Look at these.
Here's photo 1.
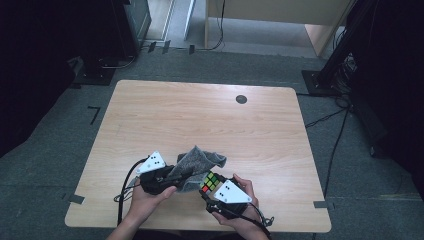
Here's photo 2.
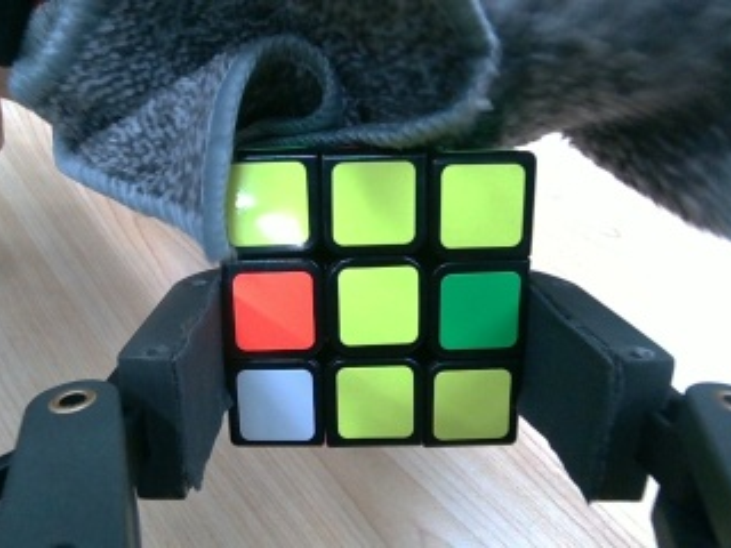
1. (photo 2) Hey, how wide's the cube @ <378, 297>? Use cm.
About 5cm.
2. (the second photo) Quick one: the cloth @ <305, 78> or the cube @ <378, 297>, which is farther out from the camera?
The cloth.
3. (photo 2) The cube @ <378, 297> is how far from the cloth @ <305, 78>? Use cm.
About 5cm.
